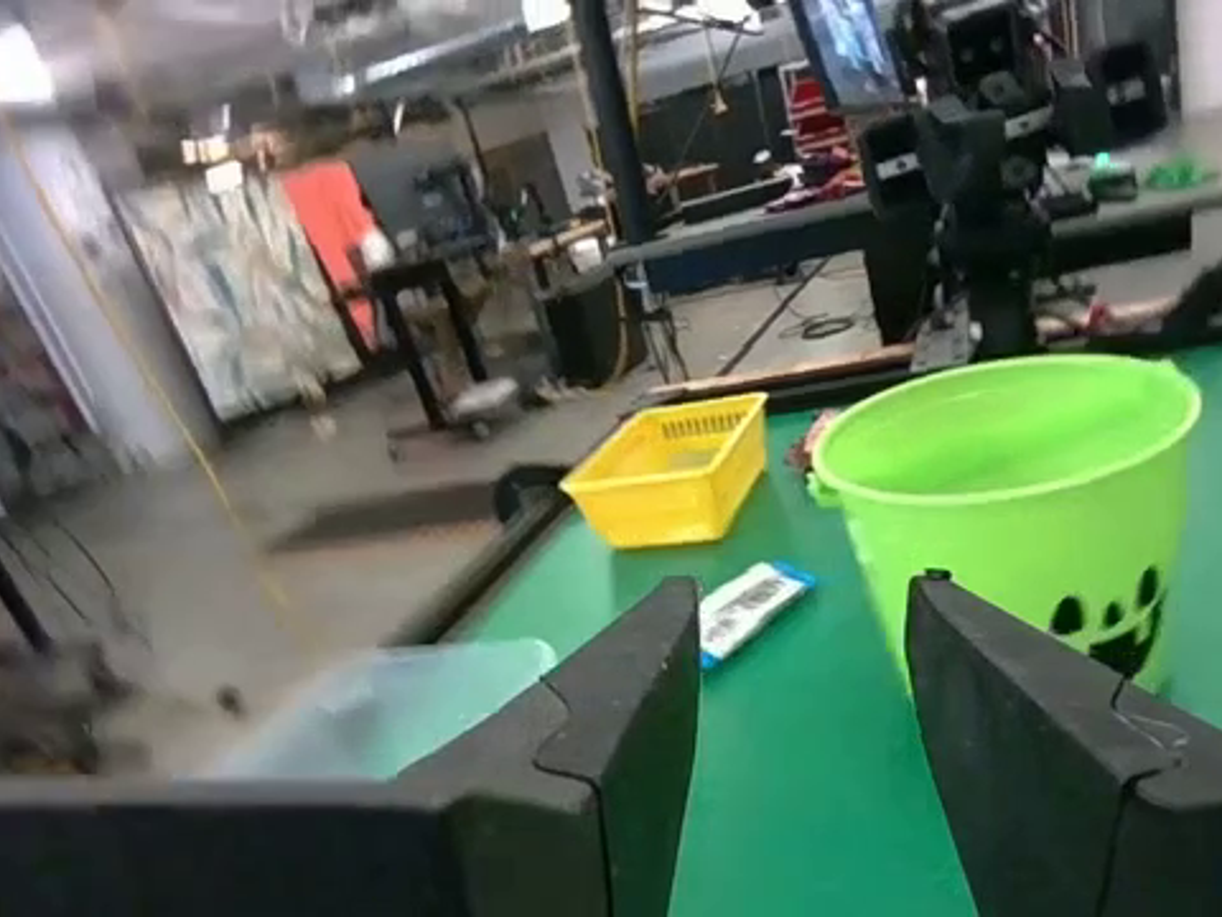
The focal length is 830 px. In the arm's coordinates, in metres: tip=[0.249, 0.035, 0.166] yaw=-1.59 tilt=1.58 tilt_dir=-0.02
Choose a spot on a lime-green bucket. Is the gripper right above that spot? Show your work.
Lime-green bucket: pixel (958, 510)
Where the gripper would land: below the image
Error right in the image ≈ 0.050 m
Error up in the image ≈ 0.152 m
Image right, in the arm's axes = (cos(yaw), sin(yaw)) = (cos(-1.59), sin(-1.59)) = (-0.019, -1.000)
Image up, in the arm's axes = (-sin(yaw), cos(yaw)) = (1.000, -0.019)
Move = error right × image right + error up × image up = 0.050 × (-0.019, -1.000) + 0.152 × (1.000, -0.019) = (0.151, -0.053) m
New position = tip + move = (0.249, 0.035) + (0.151, -0.053) = (0.400, -0.018) m
Length of the move = √(0.151² + (-0.053)²) = 0.160 m
Lined up (within 0.02 m)? 0.160 ≥ 0.02, so no
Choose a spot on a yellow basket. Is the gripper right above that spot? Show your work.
Yellow basket: pixel (658, 487)
Where the gripper would land: below the image
Error right in the image ≈ -0.090 m
Error up in the image ≈ 0.406 m
Image right, in the arm's axes = (cos(yaw), sin(yaw)) = (cos(-1.59), sin(-1.59)) = (-0.019, -1.000)
Image up, in the arm's axes = (-sin(yaw), cos(yaw)) = (1.000, -0.019)
Move = error right × image right + error up × image up = -0.090 × (-0.019, -1.000) + 0.406 × (1.000, -0.019) = (0.408, 0.082) m
New position = tip + move = (0.249, 0.035) + (0.408, 0.082) = (0.657, 0.117) m
Length of the move = √(0.408² + 0.082²) = 0.416 m
Lined up (within 0.02 m)? 0.416 ≥ 0.02, so no
